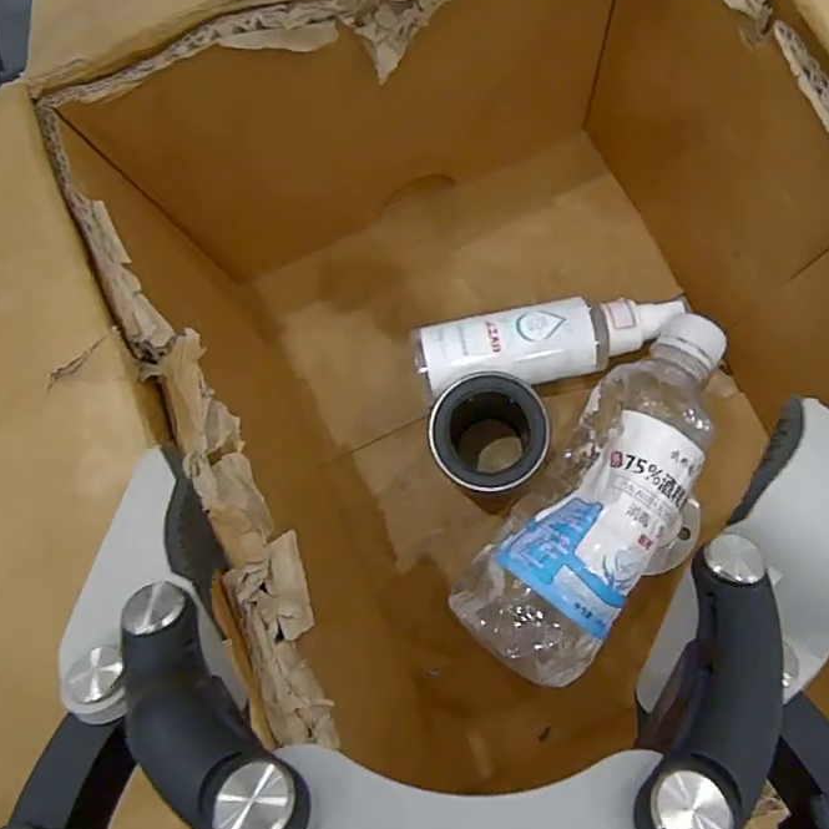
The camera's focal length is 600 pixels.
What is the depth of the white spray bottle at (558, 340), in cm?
30.0
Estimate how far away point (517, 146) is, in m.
0.327
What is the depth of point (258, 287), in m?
0.336
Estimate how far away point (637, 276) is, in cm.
32.9
